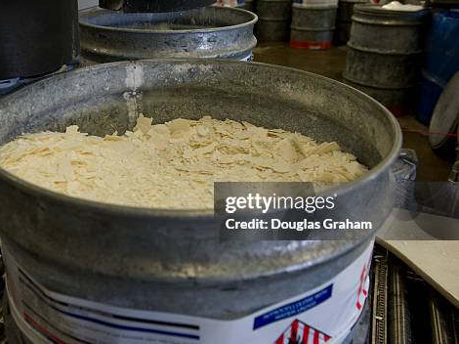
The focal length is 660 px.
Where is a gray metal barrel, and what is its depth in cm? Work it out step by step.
Pixel: (167, 34)
Endpoints: (81, 36), (253, 32)
Size in pixels = sqrt((253 - 81)^2 + (36 - 32)^2) = 172 px
True size ≈ 59.4 cm
Distance = focal length * true size / size in pixels = 660 * 59.4 / 172 = 227.9 cm
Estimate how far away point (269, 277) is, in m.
1.309
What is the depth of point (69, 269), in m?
1.344
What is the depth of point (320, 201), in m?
1.314
